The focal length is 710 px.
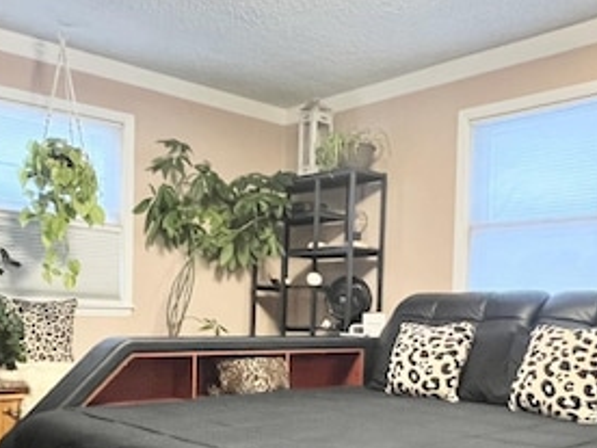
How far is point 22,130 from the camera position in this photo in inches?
173

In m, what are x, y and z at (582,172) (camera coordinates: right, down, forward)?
(1.53, -0.27, 3.78)

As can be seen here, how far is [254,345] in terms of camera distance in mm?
3574

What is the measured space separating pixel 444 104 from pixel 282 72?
1069mm

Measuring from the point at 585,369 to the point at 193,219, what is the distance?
2869mm

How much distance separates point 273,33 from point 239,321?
2058 millimetres

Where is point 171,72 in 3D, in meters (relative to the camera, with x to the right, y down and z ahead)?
(-0.80, -0.94, 4.86)

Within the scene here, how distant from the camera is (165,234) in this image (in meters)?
4.79

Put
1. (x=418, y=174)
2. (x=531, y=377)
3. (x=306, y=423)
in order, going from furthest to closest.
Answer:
(x=418, y=174) > (x=531, y=377) > (x=306, y=423)

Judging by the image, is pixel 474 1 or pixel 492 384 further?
pixel 474 1

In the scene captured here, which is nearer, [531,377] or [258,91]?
[531,377]

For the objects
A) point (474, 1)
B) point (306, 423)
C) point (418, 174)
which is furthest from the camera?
point (418, 174)

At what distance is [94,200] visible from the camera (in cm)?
424

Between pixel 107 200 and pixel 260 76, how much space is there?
4.20 ft

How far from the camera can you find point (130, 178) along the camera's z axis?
4719 mm

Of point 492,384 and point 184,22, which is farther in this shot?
point 184,22

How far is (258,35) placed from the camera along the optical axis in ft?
13.7

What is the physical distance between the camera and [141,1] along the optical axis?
3803 mm

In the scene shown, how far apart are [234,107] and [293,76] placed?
61 cm

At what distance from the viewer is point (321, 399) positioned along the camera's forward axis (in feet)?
9.83

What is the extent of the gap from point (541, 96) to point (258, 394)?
229cm

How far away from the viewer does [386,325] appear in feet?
13.2

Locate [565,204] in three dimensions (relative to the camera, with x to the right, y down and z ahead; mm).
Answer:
(1463, -98, 3828)
